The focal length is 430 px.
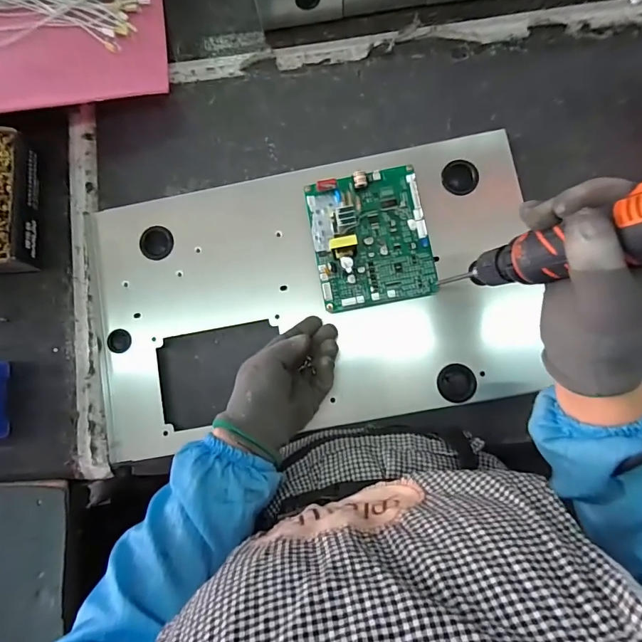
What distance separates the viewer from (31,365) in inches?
20.77

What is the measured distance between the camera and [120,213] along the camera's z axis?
51.9 centimetres

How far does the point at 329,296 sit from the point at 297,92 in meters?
0.276

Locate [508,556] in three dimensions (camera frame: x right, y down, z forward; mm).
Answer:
(91, 115, 216)

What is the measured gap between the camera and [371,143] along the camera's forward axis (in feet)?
1.765

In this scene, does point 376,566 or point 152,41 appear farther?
point 152,41

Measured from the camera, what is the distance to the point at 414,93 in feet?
1.747

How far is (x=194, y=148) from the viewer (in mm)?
540

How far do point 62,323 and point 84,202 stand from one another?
156 millimetres

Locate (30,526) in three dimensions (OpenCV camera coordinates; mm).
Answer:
(-346, 242, 510)

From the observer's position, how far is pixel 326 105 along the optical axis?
538 mm

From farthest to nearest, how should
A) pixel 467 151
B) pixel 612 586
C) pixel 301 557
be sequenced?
pixel 467 151 > pixel 301 557 > pixel 612 586

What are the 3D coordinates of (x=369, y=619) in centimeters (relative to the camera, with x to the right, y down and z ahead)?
(2.1, 13.1, 19.5)

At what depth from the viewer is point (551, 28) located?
0.536 m

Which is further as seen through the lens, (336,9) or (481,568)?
(336,9)

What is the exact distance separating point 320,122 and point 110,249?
30.8cm

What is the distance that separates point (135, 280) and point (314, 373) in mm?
249

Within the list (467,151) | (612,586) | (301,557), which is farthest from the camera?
(467,151)

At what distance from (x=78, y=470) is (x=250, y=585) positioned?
1.304ft

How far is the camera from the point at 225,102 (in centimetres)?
54.5

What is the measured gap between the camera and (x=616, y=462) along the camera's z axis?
292 millimetres

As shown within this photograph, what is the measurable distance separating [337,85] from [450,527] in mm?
515
